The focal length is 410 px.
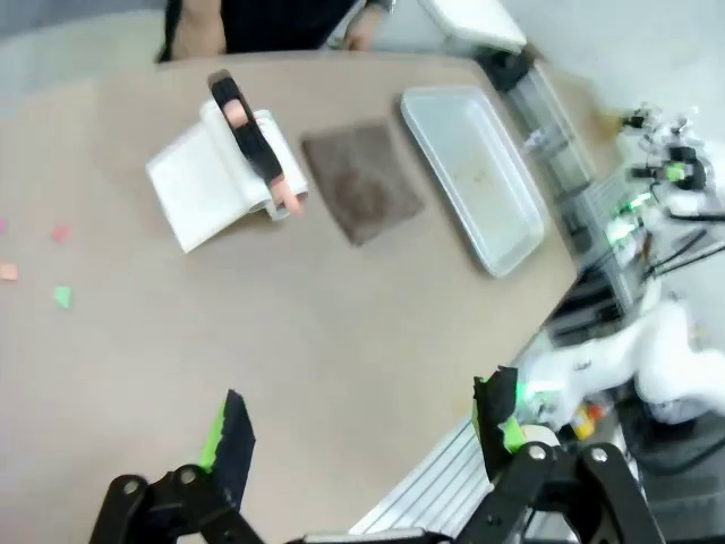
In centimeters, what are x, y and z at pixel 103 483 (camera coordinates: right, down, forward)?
(-23.6, 16.9, 28.2)

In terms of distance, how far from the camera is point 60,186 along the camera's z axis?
320 millimetres

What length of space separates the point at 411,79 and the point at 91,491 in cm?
83.2

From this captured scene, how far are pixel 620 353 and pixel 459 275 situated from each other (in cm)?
44.6

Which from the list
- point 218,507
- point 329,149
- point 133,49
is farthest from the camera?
point 133,49

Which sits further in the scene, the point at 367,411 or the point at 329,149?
the point at 329,149

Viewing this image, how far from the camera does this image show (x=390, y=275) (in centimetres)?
55.9

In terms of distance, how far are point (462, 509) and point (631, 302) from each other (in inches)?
62.34

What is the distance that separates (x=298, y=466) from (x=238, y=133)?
1.081 ft

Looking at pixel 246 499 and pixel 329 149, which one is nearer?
pixel 246 499

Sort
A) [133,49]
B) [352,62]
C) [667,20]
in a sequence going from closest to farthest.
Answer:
[352,62] → [133,49] → [667,20]

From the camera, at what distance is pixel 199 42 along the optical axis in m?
0.530

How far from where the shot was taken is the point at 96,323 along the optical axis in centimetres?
31.9

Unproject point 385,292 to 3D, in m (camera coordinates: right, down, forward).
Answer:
(0.021, 0.000, 0.547)

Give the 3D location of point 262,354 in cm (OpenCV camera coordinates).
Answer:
(-11.3, 6.5, 41.8)

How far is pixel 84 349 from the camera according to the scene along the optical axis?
12.05 inches

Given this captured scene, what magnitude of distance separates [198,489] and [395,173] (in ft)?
1.947

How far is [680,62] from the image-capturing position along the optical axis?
2394 millimetres

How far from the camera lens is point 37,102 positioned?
31.1cm

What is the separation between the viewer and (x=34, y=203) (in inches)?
11.77

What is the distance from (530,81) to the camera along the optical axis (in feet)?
10.982

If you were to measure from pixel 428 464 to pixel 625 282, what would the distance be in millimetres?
1628
